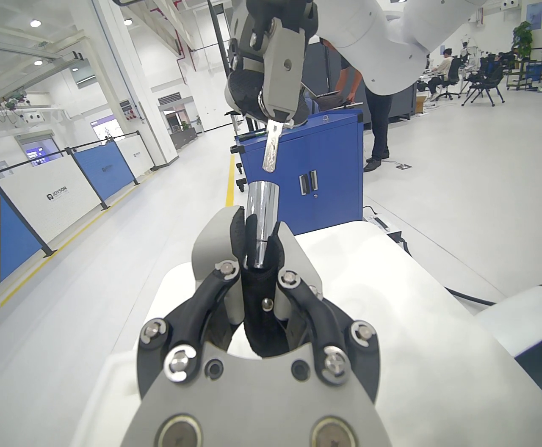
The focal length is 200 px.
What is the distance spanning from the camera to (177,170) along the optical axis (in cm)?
511.0

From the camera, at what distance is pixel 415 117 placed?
4009mm

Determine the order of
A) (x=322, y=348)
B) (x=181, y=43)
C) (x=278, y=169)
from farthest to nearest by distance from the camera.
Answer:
(x=181, y=43) → (x=278, y=169) → (x=322, y=348)

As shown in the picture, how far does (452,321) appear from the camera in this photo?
11.39 inches

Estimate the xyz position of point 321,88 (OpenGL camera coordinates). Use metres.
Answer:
(1.002, 2.244, -3.201)

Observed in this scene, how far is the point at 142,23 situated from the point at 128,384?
697.4 centimetres

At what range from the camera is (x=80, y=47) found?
3860 millimetres

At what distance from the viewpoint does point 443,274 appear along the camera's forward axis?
106.7cm

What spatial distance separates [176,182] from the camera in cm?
411.5

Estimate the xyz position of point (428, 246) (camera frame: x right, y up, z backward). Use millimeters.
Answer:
(1087, -128, -1258)

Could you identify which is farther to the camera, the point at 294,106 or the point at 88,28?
the point at 88,28

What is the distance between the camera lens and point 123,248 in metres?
2.172

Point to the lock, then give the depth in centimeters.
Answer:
(263, 211), 11.6 centimeters

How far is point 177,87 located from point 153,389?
7.772 metres

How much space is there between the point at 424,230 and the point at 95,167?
504.1 cm

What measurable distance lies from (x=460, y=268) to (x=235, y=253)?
4.920ft

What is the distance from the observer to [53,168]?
2.877 m

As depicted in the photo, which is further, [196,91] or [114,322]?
[196,91]
